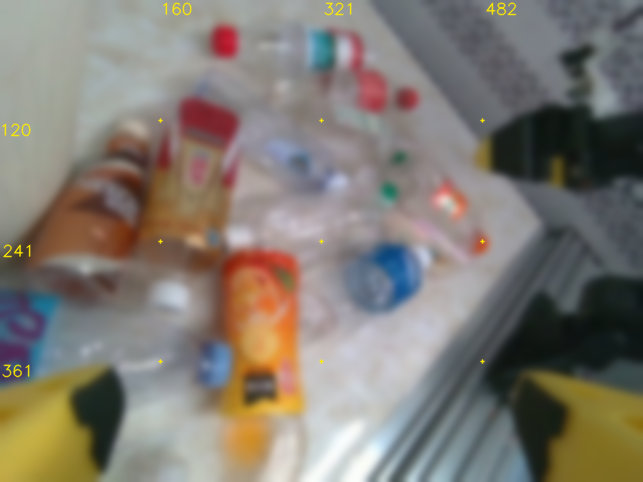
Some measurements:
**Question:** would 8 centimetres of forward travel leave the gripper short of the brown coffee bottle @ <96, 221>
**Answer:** Yes.

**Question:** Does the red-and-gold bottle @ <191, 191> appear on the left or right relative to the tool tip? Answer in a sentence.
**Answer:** Horizontally, the red-and-gold bottle @ <191, 191> is offset from the gripper to the left.

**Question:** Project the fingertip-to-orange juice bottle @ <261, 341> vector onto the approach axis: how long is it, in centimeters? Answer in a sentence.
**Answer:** Along where the gripper points, the separation between its tips and the orange juice bottle @ <261, 341> is 15.5 centimetres.

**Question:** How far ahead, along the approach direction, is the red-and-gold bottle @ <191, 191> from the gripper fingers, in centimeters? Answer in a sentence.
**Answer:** The gripper's remaining advance to be level with the red-and-gold bottle @ <191, 191> is 21.8 centimetres.

